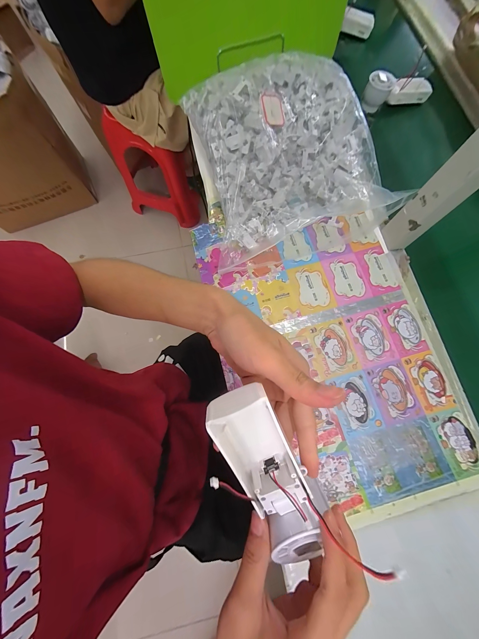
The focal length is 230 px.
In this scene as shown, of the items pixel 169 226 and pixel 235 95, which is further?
pixel 169 226

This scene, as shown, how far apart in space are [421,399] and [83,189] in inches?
66.55

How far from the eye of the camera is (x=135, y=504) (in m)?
0.296

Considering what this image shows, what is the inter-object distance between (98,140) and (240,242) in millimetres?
1526

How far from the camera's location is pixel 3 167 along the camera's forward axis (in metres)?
1.005

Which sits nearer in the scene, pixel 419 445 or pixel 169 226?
pixel 419 445

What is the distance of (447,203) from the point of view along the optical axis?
31.9 centimetres

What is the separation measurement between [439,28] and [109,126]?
3.858 ft

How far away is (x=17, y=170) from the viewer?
3.406 feet

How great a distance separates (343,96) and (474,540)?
701 millimetres

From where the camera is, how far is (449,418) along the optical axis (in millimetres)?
350

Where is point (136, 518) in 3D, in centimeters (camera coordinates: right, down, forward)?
(-13.3, 25.7, 29.3)

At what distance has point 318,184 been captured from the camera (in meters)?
0.429

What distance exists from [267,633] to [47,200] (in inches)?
66.47

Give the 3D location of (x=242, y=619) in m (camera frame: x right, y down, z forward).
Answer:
(0.002, 0.217, 0.164)

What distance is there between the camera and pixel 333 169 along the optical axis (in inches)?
16.70

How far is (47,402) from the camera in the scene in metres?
0.223

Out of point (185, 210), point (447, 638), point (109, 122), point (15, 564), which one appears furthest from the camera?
point (185, 210)

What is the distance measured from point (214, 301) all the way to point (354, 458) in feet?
1.078

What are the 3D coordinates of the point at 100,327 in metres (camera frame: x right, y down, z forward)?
(-0.630, 0.035, 1.024)

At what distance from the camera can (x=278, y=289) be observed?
406mm

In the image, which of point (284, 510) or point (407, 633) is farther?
point (407, 633)

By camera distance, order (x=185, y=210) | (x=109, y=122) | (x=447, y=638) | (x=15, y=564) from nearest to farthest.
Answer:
(x=15, y=564)
(x=447, y=638)
(x=109, y=122)
(x=185, y=210)
